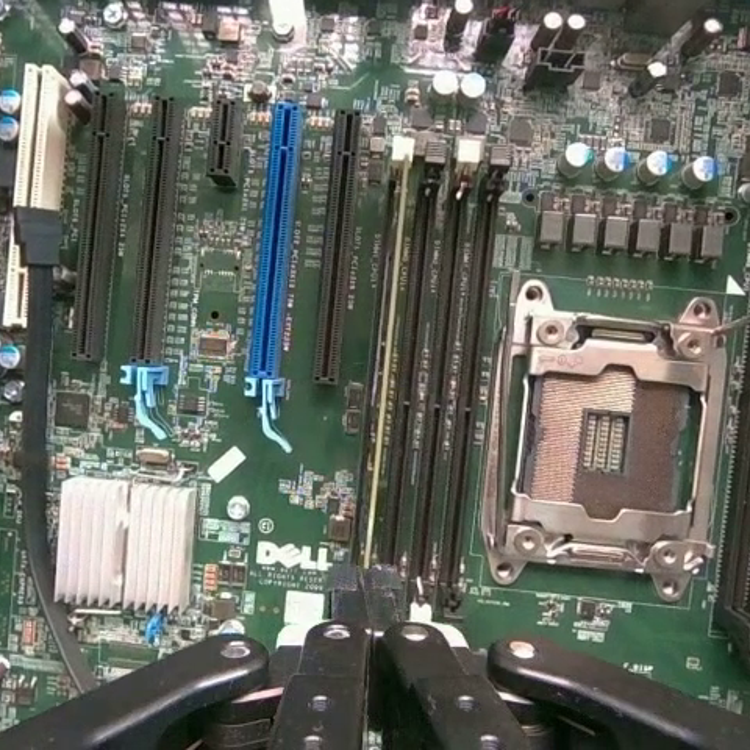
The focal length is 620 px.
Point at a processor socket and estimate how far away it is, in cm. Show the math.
Position in the image: (607, 485)
Opposite edges: (594, 565), (617, 319)
Size in pixels = sqrt((617 - 594)^2 + (565 - 319)^2) = 247 px
Real size ≈ 8.2 cm
Depth = focal length * real size / size in pixels = 620 * 8.2 / 247 = 20.6 cm
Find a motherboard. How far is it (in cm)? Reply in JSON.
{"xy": [277, 257], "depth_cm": 20.2}
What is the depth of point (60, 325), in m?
0.215
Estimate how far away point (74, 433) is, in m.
0.215
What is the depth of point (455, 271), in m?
0.204
